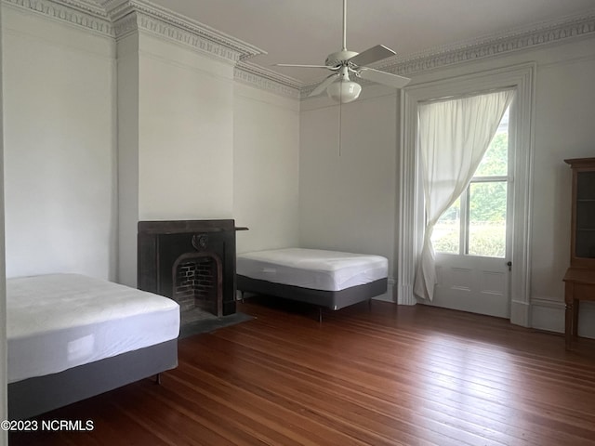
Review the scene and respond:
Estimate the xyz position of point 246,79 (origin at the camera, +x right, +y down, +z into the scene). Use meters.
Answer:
(-0.68, -1.94, 5.40)

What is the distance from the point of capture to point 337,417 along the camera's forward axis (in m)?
2.47

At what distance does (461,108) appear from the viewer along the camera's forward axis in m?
4.76

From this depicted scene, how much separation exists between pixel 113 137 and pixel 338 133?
3.04m

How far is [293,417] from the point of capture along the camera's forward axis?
2475 millimetres

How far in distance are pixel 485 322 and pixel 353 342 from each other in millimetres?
1666

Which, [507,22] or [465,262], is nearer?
[507,22]

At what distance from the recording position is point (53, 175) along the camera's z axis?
372cm

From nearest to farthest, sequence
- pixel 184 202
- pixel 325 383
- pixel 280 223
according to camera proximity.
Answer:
pixel 325 383 < pixel 184 202 < pixel 280 223

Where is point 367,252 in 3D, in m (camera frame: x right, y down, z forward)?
(0.98, 0.41, 5.59)

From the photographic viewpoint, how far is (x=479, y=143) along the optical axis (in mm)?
4613

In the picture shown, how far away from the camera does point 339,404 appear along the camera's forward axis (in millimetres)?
2633

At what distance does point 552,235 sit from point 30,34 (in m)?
5.37

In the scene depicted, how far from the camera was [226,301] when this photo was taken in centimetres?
460

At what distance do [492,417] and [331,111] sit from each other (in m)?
4.50

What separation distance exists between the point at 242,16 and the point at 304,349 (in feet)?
10.6

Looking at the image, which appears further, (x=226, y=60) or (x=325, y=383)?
(x=226, y=60)

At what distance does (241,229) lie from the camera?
16.2ft

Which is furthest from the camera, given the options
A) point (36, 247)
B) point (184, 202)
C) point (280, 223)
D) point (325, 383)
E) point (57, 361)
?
point (280, 223)

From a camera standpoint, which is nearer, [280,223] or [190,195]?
[190,195]

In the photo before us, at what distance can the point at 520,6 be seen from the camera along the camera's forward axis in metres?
3.67

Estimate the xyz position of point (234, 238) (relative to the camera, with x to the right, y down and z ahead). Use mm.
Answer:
(-744, 182, 4746)

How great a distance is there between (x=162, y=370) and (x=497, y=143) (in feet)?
13.8
